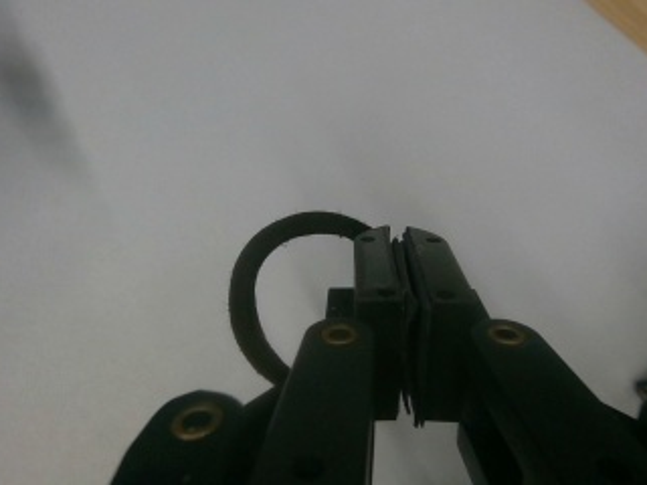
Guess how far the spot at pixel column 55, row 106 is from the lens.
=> 22.6 cm
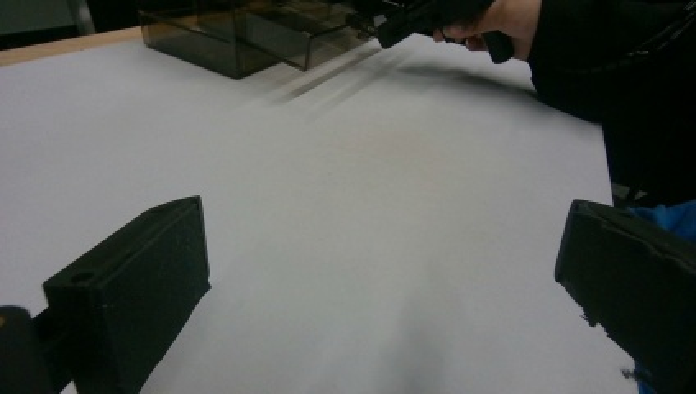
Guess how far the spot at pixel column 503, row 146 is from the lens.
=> 31.5 cm
